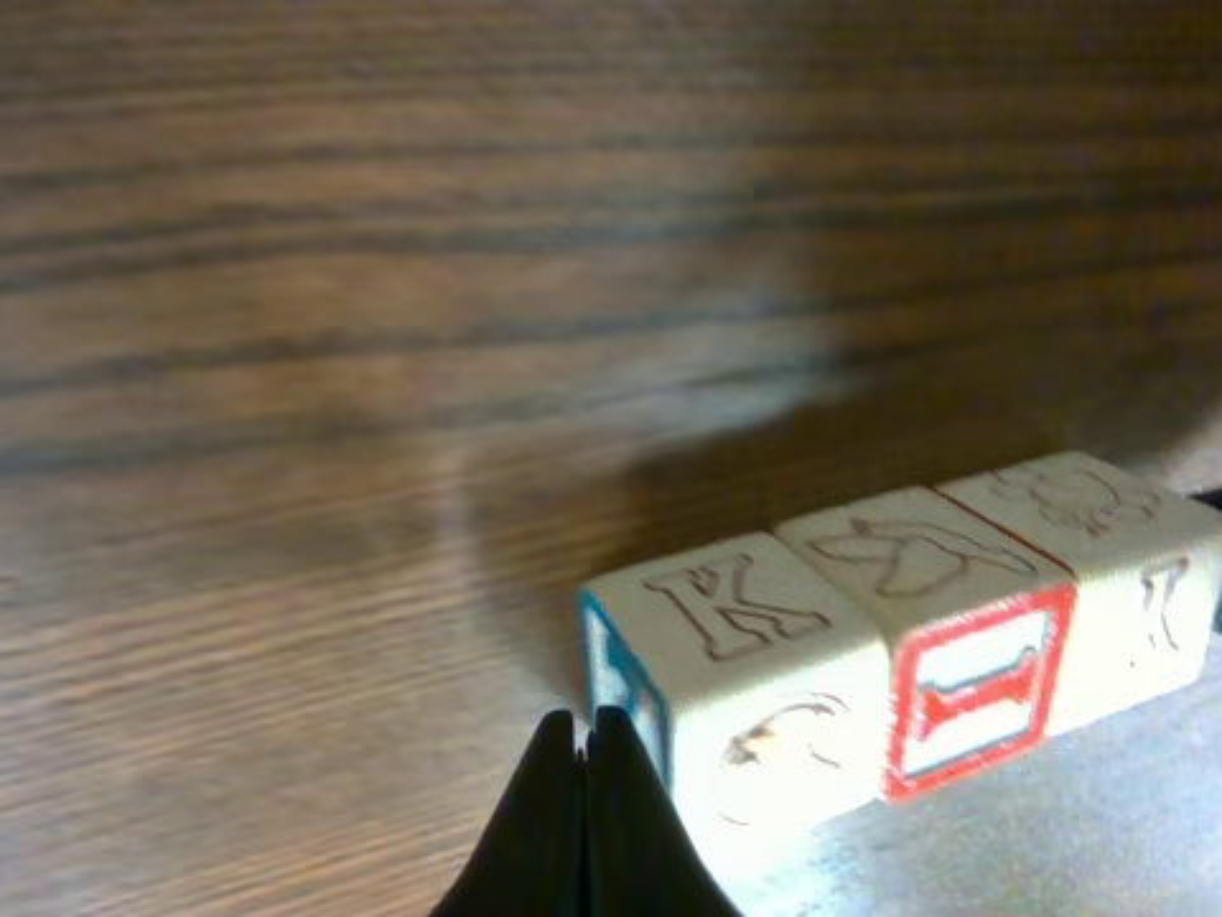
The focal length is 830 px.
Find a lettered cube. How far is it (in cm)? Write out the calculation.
Location: (1141, 543)
Edges: (1061, 455), (1170, 691)
Size in the image = √((1170 - 1061)² + (691 - 455)²) = 260 px
Actual size ≈ 4.0 cm
Depth = focal length · actual size / size in the image = 830 · 4.0 / 260 = 12.8 cm
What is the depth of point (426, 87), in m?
0.09
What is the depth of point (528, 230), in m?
0.10
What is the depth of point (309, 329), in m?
0.09
